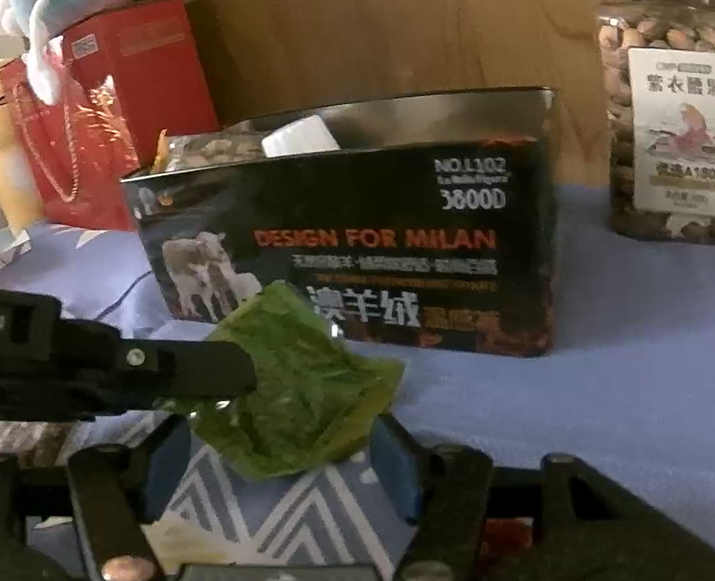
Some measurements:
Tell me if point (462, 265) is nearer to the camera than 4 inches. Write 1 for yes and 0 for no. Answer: 0
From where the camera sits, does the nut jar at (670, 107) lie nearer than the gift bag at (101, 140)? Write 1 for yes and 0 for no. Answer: 1
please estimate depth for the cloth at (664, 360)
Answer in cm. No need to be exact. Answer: Its depth is about 17 centimeters.
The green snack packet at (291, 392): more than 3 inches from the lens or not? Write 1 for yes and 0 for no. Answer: 1
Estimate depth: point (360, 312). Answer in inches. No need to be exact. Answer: 8 inches, roughly.
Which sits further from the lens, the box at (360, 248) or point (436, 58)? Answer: Farther: point (436, 58)
